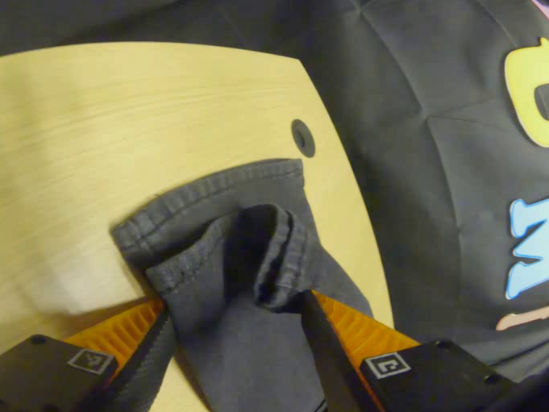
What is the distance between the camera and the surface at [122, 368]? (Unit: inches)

around 2.4in

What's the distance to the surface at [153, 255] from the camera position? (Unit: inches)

around 5.3in

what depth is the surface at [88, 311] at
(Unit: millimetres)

around 101mm

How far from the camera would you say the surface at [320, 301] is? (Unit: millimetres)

around 134mm

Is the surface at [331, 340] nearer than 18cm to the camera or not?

yes

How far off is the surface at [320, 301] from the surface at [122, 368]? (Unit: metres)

around 0.106m

